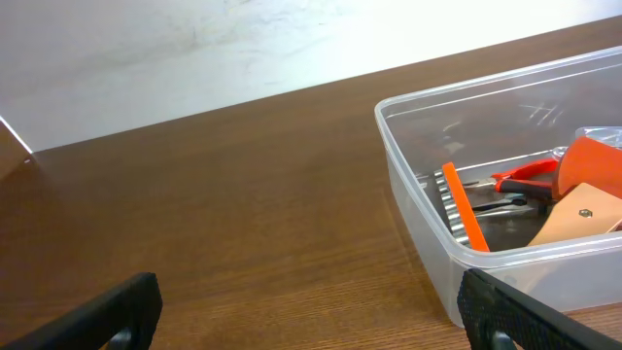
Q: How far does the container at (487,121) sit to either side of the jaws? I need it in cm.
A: 17.3 cm to the right
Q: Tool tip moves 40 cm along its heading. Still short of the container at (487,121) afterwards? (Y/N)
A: N
